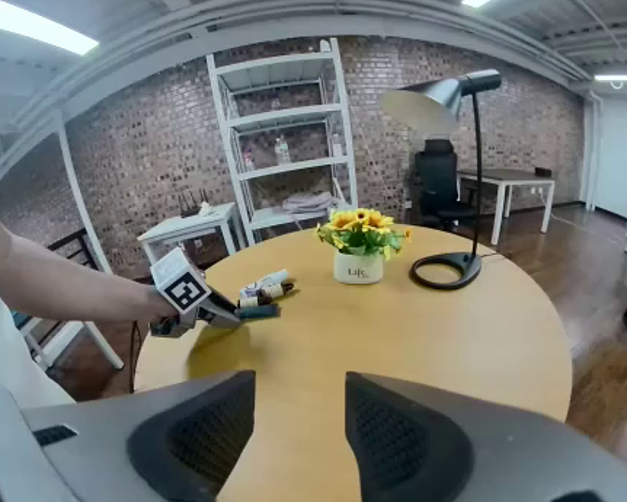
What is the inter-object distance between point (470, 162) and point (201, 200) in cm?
340.5

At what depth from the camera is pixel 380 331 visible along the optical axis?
1.259 feet

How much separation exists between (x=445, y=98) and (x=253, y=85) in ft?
7.278

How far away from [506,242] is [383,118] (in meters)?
1.993

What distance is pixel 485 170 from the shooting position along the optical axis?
2328 millimetres

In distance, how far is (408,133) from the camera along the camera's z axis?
2286 mm

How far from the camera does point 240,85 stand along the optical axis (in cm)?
176.5

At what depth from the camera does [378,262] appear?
515 millimetres

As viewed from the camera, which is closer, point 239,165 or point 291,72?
point 291,72

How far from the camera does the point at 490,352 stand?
11.27 inches

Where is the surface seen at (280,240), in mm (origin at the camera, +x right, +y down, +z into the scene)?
(-142, -44, 918)

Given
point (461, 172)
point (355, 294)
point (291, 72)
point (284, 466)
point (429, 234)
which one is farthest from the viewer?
point (461, 172)

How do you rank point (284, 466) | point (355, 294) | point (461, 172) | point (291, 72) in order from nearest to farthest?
point (284, 466)
point (355, 294)
point (291, 72)
point (461, 172)

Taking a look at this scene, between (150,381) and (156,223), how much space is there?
2.611 m

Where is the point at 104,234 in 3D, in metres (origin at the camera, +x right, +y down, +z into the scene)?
(-2.773, -0.250, 2.217)

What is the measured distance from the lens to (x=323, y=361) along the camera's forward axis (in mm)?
341

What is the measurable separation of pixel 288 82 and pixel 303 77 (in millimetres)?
155

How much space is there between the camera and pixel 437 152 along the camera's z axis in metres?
2.092

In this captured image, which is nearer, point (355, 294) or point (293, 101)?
point (355, 294)

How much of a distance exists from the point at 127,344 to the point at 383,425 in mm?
2316

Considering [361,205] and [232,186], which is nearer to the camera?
[232,186]

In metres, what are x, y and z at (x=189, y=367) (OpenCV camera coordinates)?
(-0.238, 0.223, 0.353)

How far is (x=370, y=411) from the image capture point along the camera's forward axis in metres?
0.074
